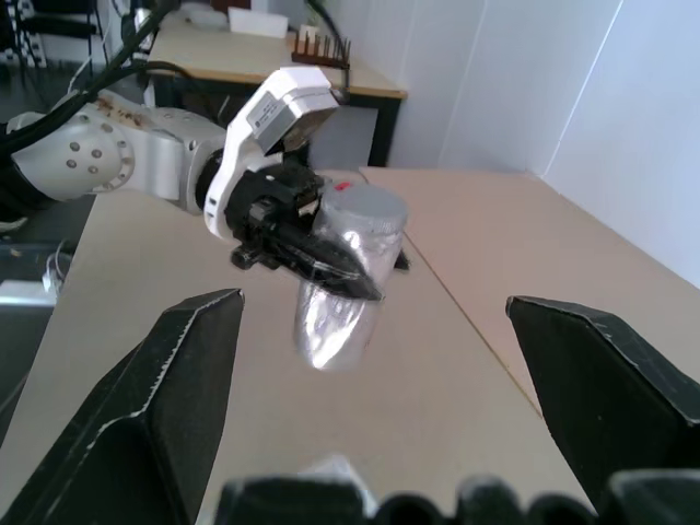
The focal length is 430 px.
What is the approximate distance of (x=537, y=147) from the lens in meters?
0.838

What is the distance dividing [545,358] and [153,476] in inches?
2.92

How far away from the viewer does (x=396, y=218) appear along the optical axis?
0.236 m

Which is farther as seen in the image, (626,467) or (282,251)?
(282,251)

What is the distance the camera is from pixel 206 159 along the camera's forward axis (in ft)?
0.921

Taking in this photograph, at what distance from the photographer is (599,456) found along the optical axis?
0.236 feet

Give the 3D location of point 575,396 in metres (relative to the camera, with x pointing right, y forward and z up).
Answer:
(0.042, 0.078, -0.024)

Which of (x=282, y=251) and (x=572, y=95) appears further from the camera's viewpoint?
(x=572, y=95)

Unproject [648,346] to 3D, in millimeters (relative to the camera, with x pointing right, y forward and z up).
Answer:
(49, 69, -13)

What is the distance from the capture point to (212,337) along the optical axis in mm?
81

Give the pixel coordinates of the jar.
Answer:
[337, 319]

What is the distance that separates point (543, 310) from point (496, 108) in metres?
0.941

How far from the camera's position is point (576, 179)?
768mm

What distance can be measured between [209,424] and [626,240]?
819 mm

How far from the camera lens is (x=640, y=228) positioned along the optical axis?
663mm

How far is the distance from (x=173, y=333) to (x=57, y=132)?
0.830ft

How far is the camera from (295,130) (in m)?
0.239

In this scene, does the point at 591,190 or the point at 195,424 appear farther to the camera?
the point at 591,190
